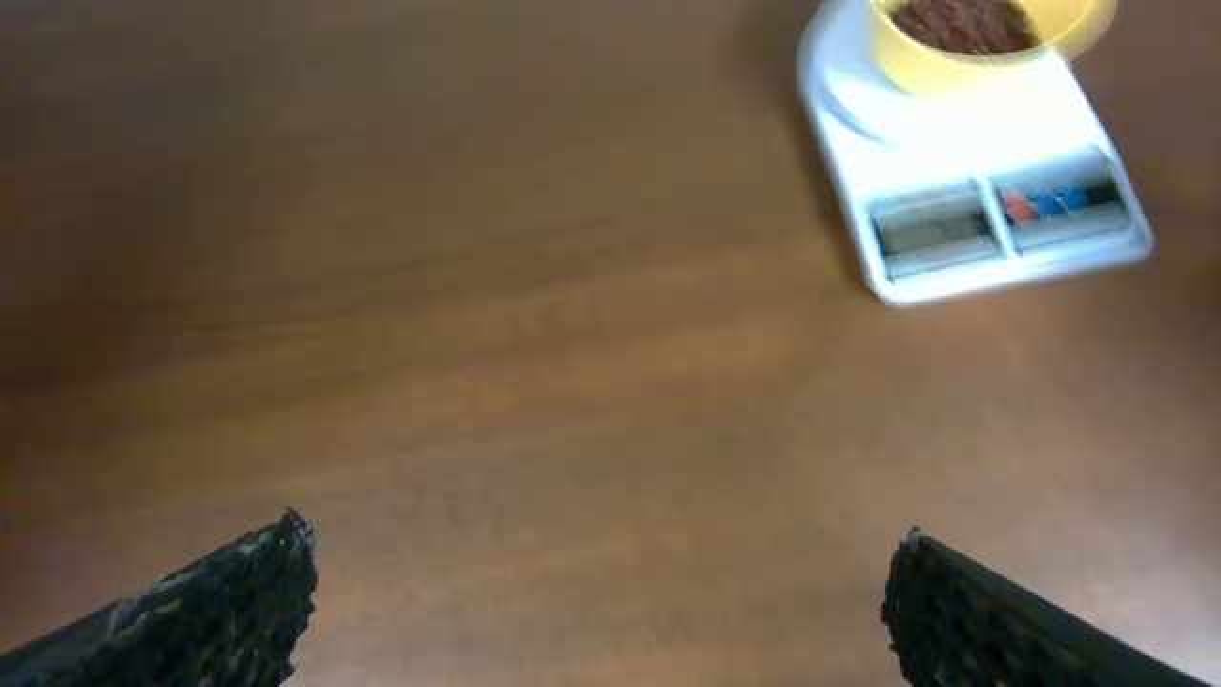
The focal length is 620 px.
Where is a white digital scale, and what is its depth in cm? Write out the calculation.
Pixel: (989, 201)
Endpoints: (836, 182), (1083, 95)
Span in the image = √((1083 − 836)² + (182 − 95)²) = 262 px
True span ≈ 15.8 cm
Depth = focal length × true span / span in the image = 620 × 15.8 / 262 = 37.4 cm
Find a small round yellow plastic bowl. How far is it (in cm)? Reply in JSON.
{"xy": [930, 69], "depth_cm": 32.8}
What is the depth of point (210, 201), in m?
0.458
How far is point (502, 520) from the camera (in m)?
0.350
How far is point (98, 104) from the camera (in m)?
0.510
